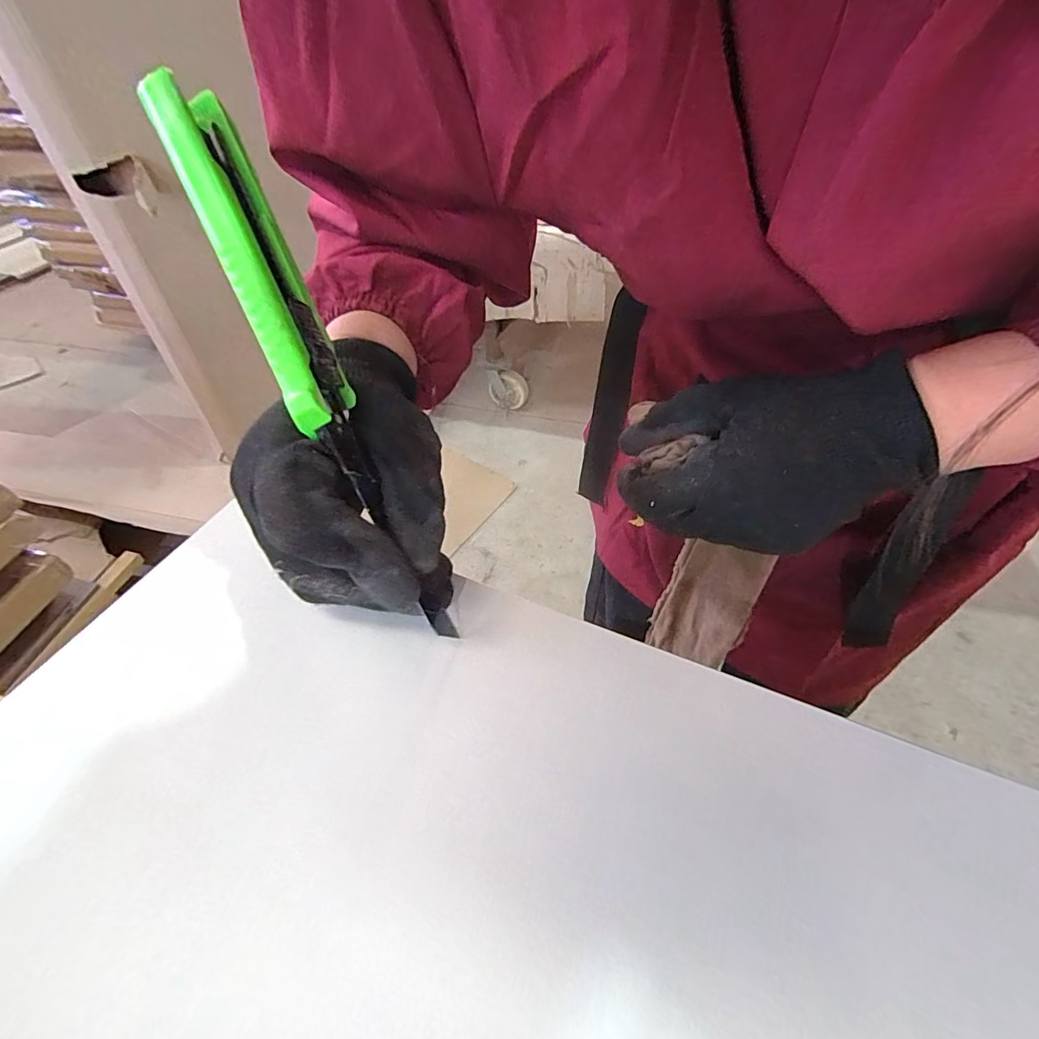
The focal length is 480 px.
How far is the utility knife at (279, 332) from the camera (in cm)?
17.2
